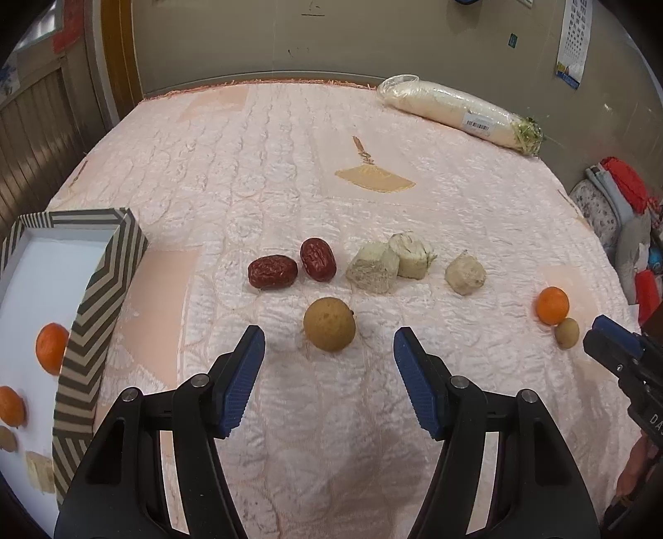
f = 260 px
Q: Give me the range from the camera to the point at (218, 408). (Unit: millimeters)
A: 64 millimeters
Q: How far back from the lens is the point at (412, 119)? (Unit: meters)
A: 0.326 meters
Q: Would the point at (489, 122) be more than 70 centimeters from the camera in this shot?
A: No
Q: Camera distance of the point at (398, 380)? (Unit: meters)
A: 0.125 meters
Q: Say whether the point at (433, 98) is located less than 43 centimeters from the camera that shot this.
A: Yes
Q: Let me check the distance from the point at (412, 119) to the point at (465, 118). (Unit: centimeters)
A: 8.8 centimeters
